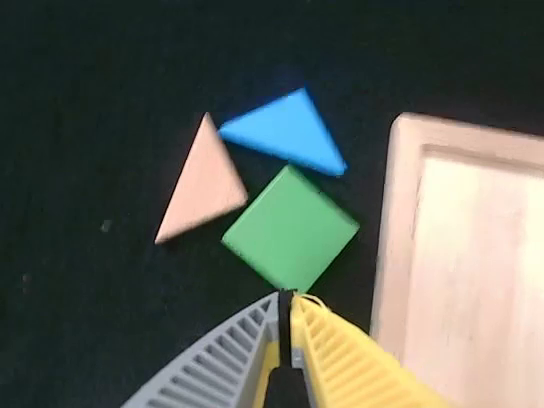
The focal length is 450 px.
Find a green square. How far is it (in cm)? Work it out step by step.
Location: (292, 232)
Opposite edges: (258, 271), (323, 194)
Size in the image = √((323 − 258)² + (271 − 194)²) = 101 px
Physical size ≈ 3.6 cm
Depth = focal length × physical size ÷ size in the image = 450 × 3.6 ÷ 101 = 16.0 cm
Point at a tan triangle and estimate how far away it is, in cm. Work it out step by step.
Location: (210, 189)
Opposite edges: (179, 177), (244, 203)
Size in the image = √((244 − 179)² + (203 − 177)²) = 70 px
Physical size ≈ 2.4 cm
Depth = focal length × physical size ÷ size in the image = 450 × 2.4 ÷ 70 = 15.4 cm
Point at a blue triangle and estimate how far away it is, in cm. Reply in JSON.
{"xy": [285, 129], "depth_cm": 16.3}
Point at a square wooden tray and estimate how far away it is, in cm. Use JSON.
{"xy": [505, 302], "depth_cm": 17.6}
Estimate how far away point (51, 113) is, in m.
0.160
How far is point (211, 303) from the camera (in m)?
0.164
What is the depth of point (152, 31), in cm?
16.5
